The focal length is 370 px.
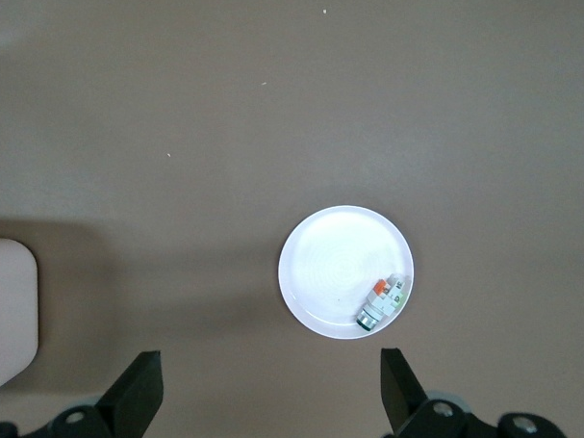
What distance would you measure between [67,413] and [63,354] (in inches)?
21.40

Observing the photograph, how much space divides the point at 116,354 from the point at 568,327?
2.130 feet

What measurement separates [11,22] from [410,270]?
66.2 cm

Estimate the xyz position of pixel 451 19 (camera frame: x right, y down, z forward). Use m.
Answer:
(0.218, -0.273, 0.504)

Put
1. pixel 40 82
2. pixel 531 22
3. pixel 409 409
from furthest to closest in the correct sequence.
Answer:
1. pixel 40 82
2. pixel 531 22
3. pixel 409 409

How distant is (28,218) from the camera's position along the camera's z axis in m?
0.543

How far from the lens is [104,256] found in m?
0.540

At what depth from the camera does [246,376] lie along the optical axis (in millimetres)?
538

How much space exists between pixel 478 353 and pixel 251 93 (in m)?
0.488

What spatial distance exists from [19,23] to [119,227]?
322mm

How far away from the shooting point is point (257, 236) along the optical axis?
20.83 inches

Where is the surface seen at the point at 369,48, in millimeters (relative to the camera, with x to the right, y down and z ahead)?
(107, -235, 510)

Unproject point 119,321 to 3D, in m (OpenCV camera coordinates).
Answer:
(-0.252, 0.149, 0.543)

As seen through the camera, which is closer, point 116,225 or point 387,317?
point 387,317

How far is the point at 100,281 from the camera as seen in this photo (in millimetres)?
542

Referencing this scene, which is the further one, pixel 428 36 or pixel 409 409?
pixel 428 36

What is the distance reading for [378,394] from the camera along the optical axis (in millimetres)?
531

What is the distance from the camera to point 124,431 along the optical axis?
0.382 ft

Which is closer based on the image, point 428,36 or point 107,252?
point 428,36

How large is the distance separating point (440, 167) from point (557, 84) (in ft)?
0.635

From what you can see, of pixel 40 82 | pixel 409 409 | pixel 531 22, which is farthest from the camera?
pixel 40 82

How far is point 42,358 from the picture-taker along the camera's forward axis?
0.551 metres

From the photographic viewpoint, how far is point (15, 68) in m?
0.533
